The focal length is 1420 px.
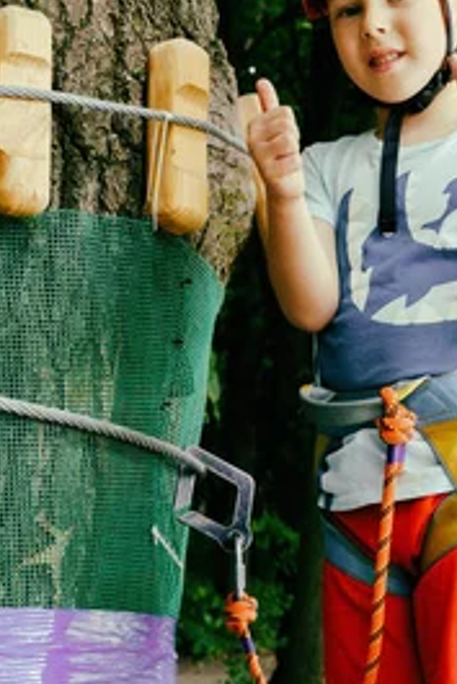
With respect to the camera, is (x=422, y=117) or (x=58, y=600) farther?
(x=422, y=117)

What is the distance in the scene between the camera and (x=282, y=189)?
202 cm

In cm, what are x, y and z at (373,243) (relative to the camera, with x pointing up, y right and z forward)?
(14, 21, 210)

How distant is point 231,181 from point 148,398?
352 millimetres

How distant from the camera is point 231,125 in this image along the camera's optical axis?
2.08 meters

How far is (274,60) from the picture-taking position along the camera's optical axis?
7599mm

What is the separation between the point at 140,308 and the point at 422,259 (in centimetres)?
44

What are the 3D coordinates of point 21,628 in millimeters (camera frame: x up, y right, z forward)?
(-351, -253, 1733)

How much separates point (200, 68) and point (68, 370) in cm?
45

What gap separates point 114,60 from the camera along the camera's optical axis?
1.92m

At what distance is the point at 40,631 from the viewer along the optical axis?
1.75 m

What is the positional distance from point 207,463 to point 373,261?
0.38m

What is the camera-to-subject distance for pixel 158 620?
1914 mm

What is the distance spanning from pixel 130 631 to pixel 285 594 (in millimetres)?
5743

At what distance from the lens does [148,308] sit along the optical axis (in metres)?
1.91

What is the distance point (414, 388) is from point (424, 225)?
0.83 ft

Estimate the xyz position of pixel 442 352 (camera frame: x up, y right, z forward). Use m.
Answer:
(-0.01, 0.30, 2.01)

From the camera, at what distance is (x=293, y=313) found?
6.84 ft

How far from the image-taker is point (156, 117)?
1.89m
